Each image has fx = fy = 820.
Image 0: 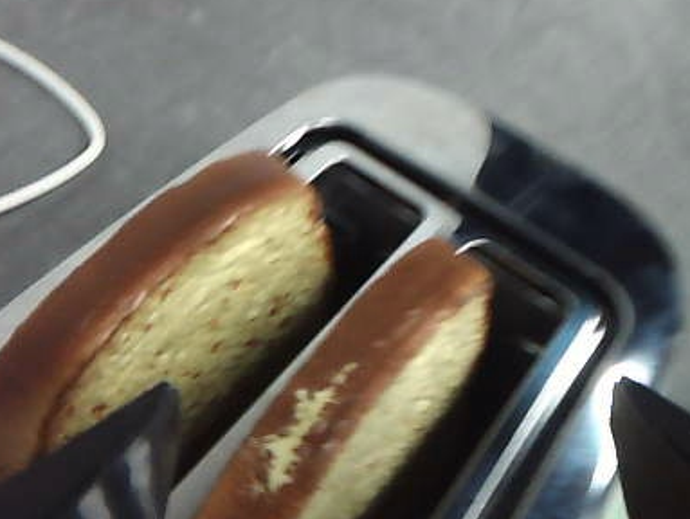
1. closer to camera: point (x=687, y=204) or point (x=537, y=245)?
point (x=537, y=245)
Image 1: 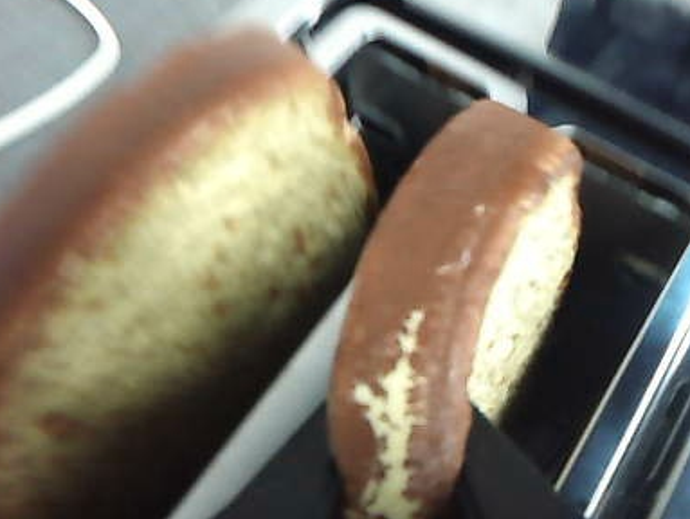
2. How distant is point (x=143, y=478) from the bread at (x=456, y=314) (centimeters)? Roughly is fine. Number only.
11
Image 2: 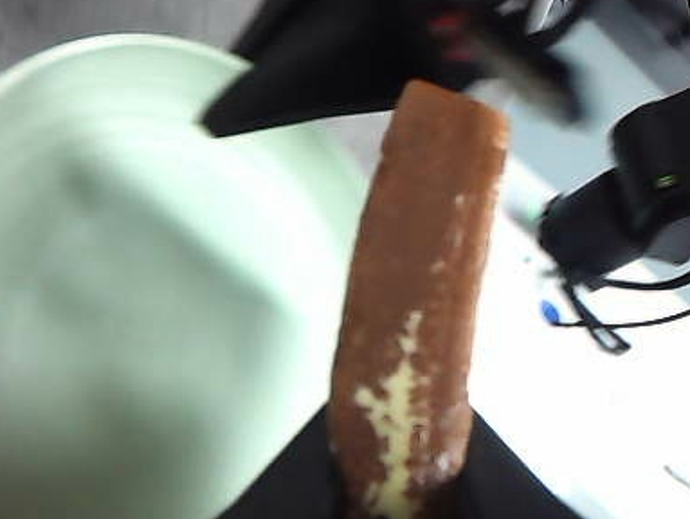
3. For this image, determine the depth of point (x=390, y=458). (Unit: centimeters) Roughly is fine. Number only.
8
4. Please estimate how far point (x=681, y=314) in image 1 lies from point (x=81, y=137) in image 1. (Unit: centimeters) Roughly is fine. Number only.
12
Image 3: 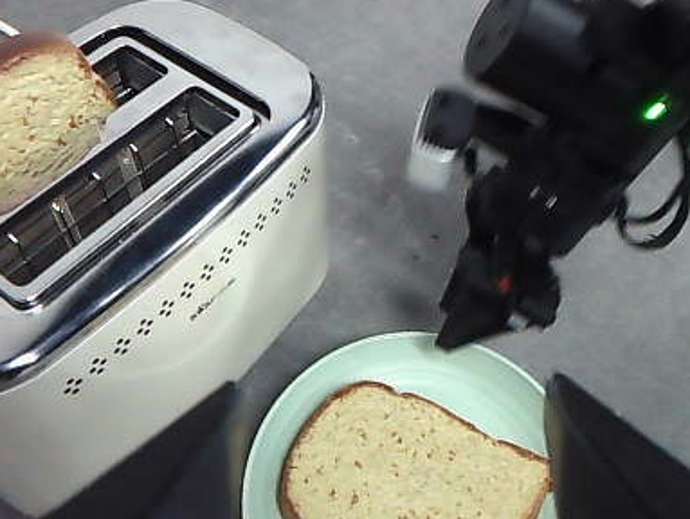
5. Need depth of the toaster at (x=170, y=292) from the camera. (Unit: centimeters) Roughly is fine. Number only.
40
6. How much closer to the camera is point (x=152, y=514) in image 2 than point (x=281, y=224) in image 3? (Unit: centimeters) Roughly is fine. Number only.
22
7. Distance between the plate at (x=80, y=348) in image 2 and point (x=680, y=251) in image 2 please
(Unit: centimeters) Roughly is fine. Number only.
39
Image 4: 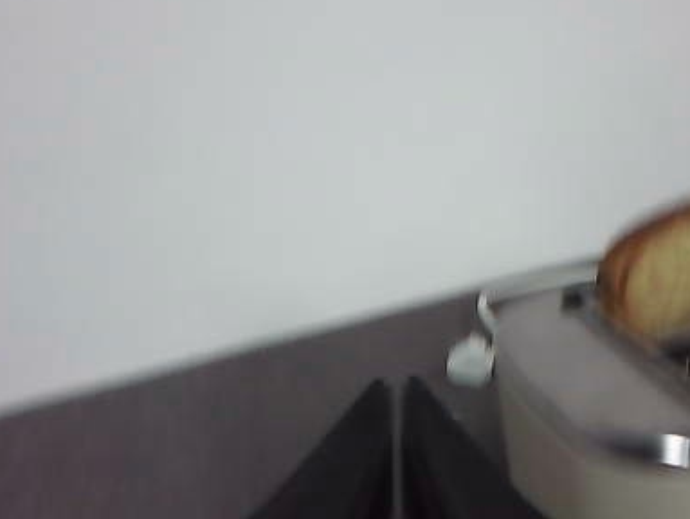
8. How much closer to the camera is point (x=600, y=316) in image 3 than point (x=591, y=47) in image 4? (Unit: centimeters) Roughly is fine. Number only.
23
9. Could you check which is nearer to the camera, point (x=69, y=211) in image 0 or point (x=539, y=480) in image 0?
point (x=539, y=480) in image 0
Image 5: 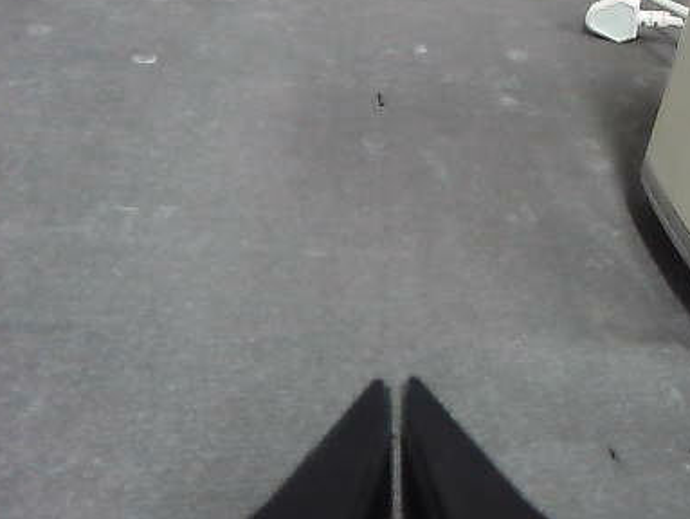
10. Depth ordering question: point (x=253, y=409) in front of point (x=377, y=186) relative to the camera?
Yes.
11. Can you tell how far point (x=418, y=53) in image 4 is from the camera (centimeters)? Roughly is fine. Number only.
77
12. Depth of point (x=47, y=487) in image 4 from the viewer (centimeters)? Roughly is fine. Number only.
69
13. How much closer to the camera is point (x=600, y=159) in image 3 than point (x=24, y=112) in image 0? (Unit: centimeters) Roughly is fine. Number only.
12
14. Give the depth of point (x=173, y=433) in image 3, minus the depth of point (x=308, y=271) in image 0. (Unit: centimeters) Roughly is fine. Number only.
-14
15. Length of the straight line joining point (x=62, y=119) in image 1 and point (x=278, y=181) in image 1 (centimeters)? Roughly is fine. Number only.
30
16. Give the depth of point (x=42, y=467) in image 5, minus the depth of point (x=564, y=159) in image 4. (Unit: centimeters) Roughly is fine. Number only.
-58
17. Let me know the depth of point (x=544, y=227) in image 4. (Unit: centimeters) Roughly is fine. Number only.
87
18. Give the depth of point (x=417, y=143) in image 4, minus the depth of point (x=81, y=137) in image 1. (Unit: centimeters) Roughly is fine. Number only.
67
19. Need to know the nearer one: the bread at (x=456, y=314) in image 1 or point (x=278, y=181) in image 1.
bread at (x=456, y=314) in image 1
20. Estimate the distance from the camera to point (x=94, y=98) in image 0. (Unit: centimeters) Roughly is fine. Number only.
54
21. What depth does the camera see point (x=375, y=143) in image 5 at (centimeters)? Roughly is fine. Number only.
44
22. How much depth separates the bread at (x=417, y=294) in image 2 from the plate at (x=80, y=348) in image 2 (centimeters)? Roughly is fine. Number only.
16
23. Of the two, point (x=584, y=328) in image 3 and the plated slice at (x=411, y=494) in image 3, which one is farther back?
point (x=584, y=328) in image 3
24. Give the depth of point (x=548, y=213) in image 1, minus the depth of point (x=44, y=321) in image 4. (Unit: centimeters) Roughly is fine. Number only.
-67
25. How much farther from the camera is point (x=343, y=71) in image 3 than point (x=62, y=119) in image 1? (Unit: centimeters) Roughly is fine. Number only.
31
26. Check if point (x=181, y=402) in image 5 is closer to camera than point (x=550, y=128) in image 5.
Yes.
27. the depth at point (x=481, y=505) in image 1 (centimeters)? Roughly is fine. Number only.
9
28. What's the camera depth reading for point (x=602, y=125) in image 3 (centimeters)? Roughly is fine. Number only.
38
